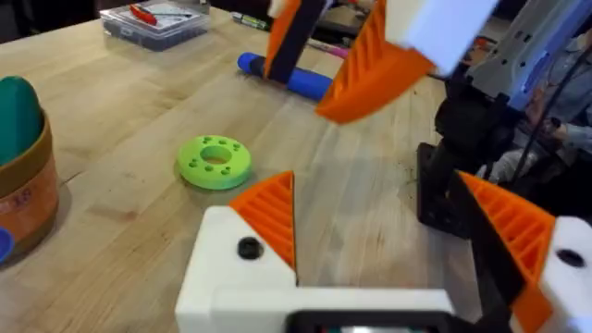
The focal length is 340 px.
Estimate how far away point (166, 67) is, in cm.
61.2
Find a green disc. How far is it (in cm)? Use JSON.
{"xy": [215, 156], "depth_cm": 43.2}
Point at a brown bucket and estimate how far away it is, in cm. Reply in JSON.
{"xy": [28, 175], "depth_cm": 24.7}
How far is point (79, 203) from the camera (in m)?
0.338
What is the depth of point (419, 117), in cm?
68.5
